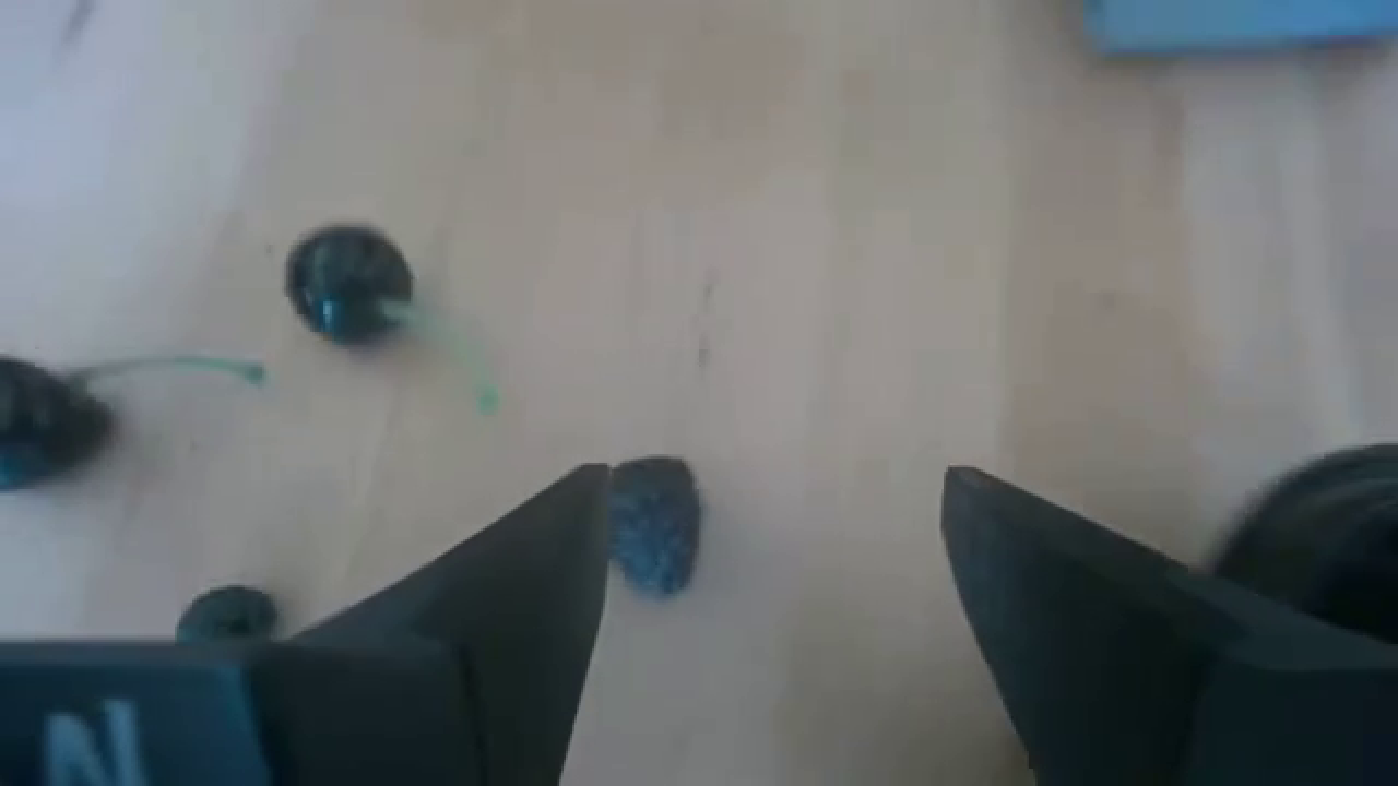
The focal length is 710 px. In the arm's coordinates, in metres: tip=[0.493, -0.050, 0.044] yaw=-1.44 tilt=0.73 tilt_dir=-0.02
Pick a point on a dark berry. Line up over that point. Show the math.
Dark berry: pixel (654, 525)
Where the gripper would land: (723, 555)
Offset right in the picture ≈ -0.016 m
Offset up in the picture ≈ 0.003 m
Picture right, in the arm's axes = (cos(yaw), sin(yaw)) = (cos(-1.44), sin(-1.44)) = (0.130, -0.991)
Picture up, in the arm's axes = (-sin(yaw), cos(yaw)) = (0.991, 0.130)
Move = offset right × picture right + offset up × picture up = -0.016 × (0.130, -0.991) + 0.003 × (0.991, 0.130) = (0.001, 0.016) m
New position = tip + move = (0.493, -0.050) + (0.001, 0.016) = (0.494, -0.034) m
Distance to move = √(0.001² + 0.016²) = 0.016 m
Lined up before the move (within 0.02 m)? 0.016 < 0.02, so yes
